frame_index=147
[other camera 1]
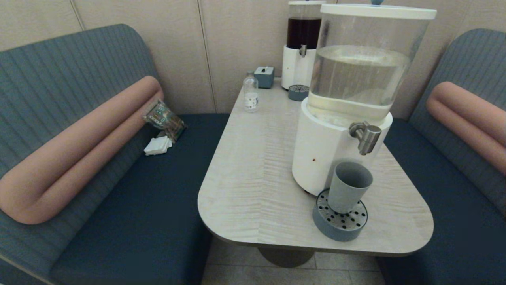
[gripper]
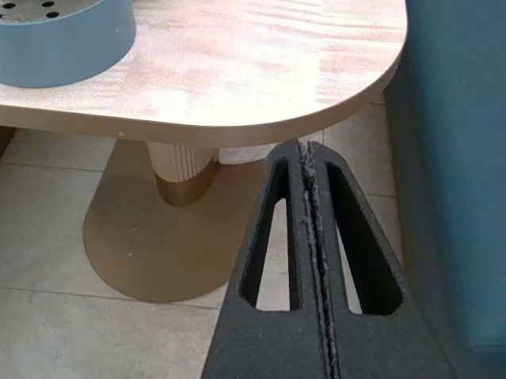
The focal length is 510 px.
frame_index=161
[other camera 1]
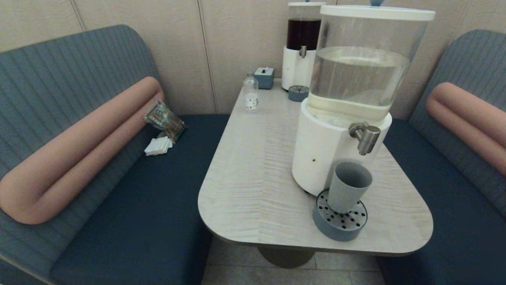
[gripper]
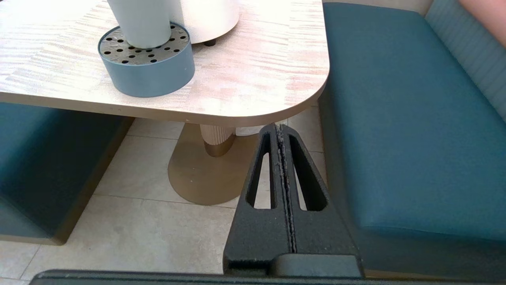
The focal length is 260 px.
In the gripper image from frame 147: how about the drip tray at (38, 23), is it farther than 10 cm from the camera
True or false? true
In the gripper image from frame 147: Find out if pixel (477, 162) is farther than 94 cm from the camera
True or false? false
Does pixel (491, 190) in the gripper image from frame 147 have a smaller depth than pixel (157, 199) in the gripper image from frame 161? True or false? true
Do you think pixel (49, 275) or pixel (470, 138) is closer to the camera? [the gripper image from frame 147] pixel (470, 138)
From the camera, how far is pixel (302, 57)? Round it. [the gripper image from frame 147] 34 cm
